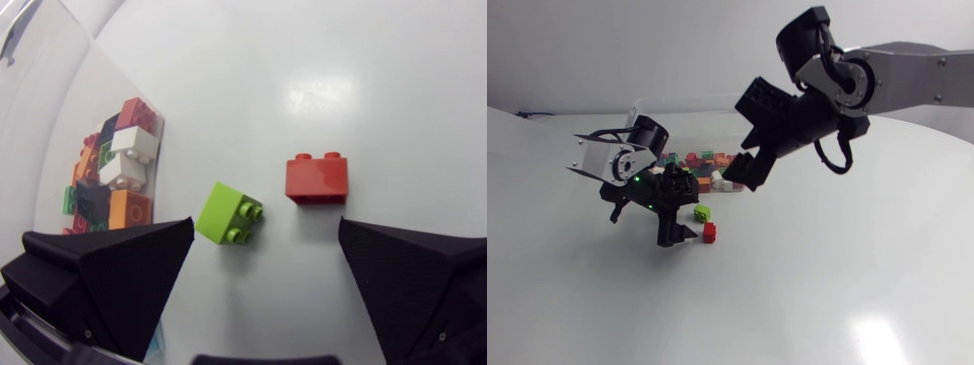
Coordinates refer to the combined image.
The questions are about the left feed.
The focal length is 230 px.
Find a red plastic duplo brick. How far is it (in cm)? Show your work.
Location: (316, 179)
Edges: (285, 178), (347, 178)
Apparent span = 347 - 285 = 62 px
Actual span ≈ 3.2 cm
Depth = focal length * actual span / apparent span = 230 * 3.2 / 62 = 11.9 cm
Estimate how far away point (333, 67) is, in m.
0.167
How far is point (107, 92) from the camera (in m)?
0.134
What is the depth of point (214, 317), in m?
0.134
